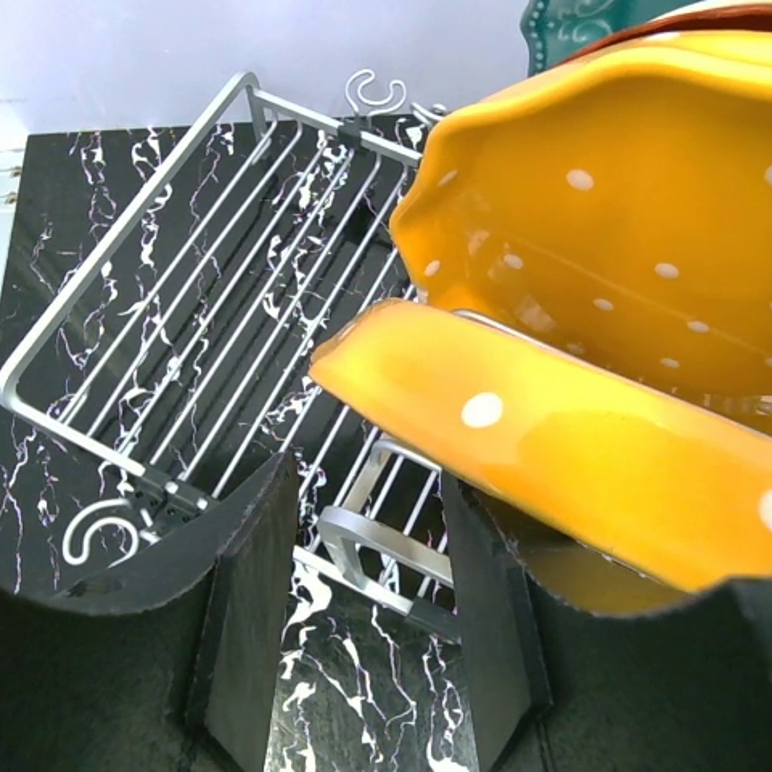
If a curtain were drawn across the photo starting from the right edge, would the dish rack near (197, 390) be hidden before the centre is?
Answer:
no
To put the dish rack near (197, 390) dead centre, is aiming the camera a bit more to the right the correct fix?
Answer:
no
